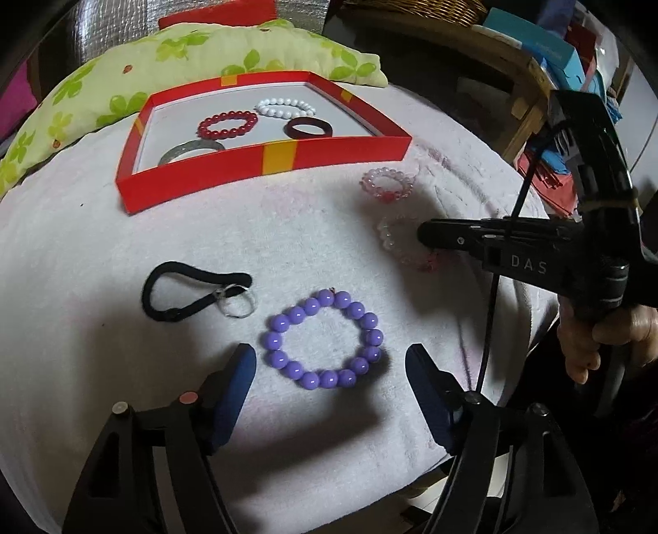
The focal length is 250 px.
From where this photo was taken, how far away is the red box near (263, 173)? Use millimeters.
181 millimetres.
Find the real distance, not the image one, between the red box near (263, 173) and the point at (306, 81). Use millimeters.
299 millimetres.
What's the range from the camera to the point at (227, 135)? Use millimeters.
199 millimetres.
